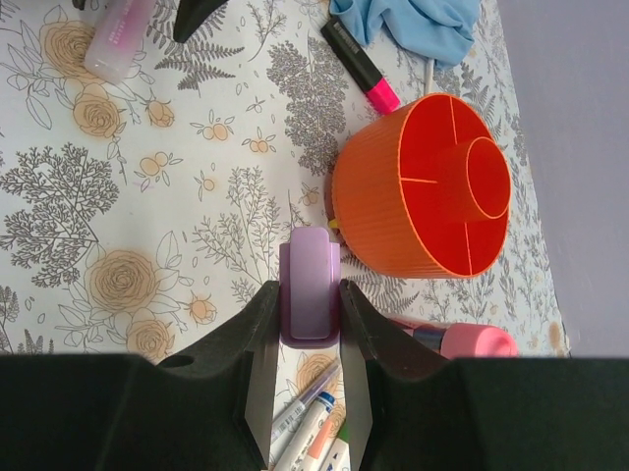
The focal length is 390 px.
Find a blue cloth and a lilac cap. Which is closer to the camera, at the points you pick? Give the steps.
Blue cloth: pixel (433, 28), depth ≈ 44.3 cm
Lilac cap: pixel (309, 259), depth ≈ 14.1 cm
Compare the depths: 14.1 < 44.3
Answer: lilac cap
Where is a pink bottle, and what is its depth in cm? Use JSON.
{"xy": [112, 49], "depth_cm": 23.8}
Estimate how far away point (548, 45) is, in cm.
57.2
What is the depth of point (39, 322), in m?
0.21
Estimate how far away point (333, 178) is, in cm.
32.9
